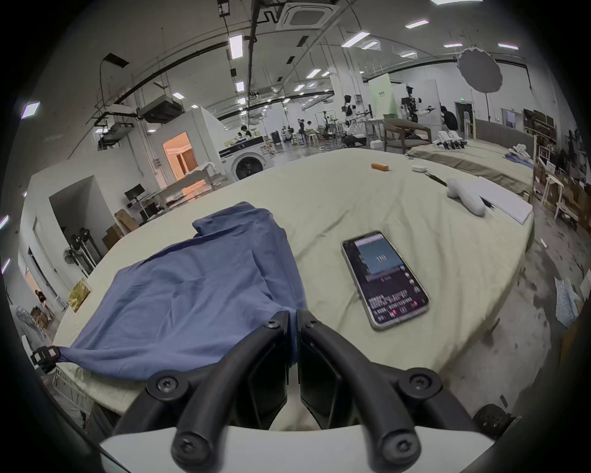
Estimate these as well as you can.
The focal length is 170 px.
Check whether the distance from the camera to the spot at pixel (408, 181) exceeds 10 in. Yes.
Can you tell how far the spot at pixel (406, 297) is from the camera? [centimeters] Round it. 17 cm.
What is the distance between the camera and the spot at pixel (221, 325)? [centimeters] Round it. 15 cm.
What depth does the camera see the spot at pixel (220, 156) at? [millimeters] 1889 mm.
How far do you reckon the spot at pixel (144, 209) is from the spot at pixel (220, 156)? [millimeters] 4845 mm.
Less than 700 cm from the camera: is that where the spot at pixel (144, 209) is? Yes.
